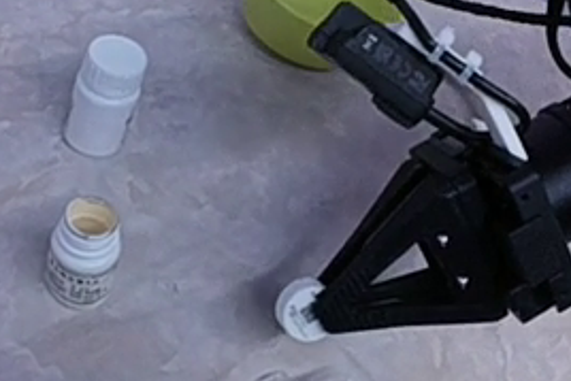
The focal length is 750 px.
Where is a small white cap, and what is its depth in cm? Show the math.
Position in the image: (116, 60)
Edges: (86, 58), (141, 76)
Apparent size = √((141 − 86)² + (76 − 58)²) = 58 px
Real size ≈ 2.7 cm
Distance from the camera = focal length × real size / apparent size = 750 × 2.7 / 58 = 34.9 cm
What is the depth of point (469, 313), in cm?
31.2
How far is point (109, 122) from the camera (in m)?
0.36
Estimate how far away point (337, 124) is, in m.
0.47
